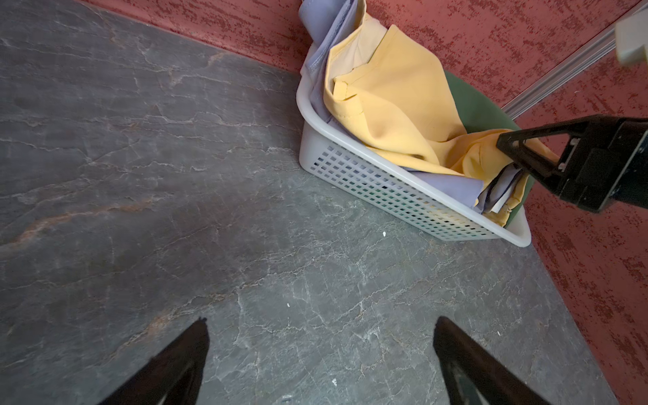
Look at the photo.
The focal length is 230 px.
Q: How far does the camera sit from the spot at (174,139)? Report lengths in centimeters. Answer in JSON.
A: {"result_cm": 25.4}
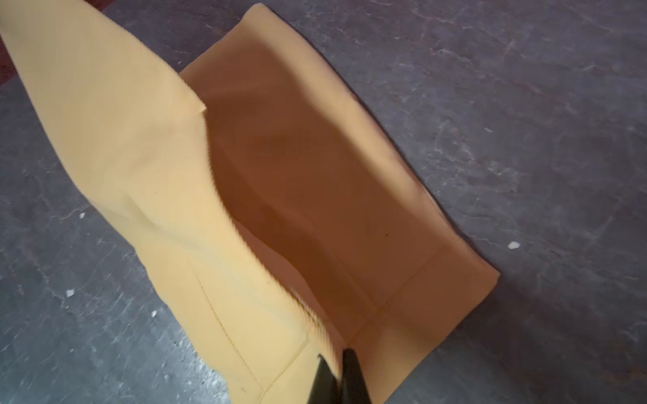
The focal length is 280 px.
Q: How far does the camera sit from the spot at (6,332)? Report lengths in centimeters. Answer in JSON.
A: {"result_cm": 27.6}
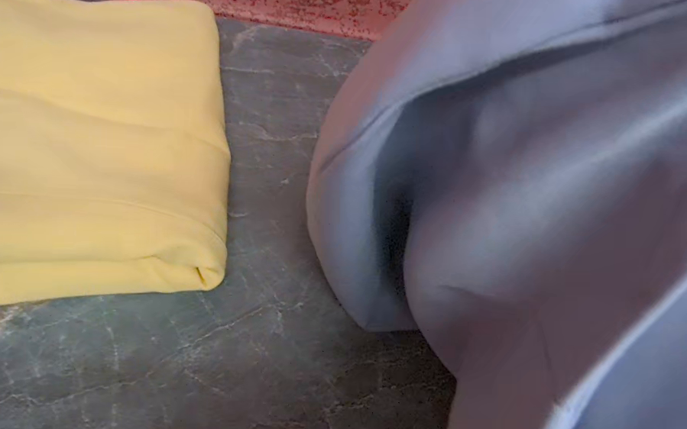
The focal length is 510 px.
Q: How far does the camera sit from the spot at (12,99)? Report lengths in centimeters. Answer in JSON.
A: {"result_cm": 31.3}
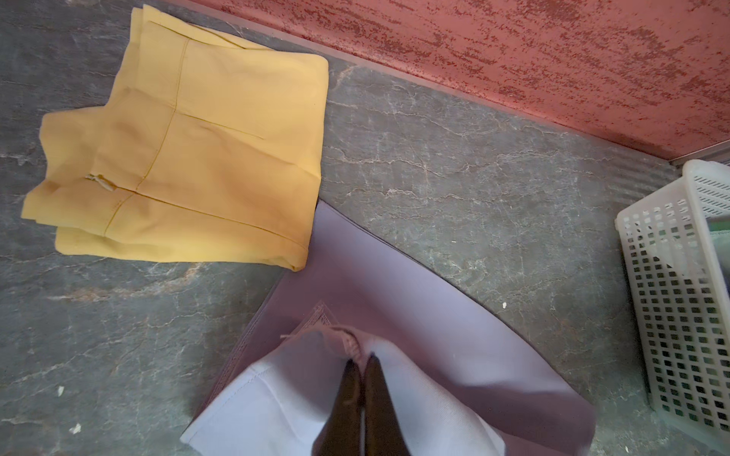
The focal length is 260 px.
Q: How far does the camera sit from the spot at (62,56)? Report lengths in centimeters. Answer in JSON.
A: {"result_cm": 24.8}
